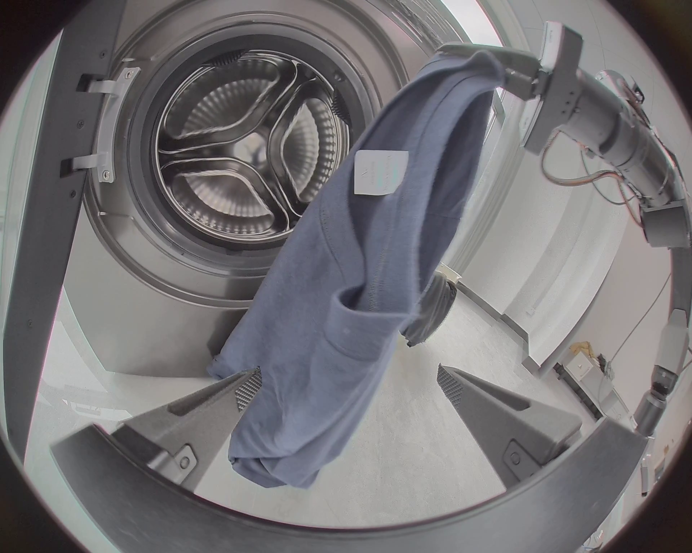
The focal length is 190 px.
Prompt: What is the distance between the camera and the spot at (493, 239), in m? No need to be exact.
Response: Around 1.74 m

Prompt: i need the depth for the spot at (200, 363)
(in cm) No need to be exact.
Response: Around 30 cm

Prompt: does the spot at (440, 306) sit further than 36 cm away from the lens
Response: Yes

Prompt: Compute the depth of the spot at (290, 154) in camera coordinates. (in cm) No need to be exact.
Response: Around 42 cm

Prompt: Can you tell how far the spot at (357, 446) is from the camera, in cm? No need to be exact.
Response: Around 34 cm

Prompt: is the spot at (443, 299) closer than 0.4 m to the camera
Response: No

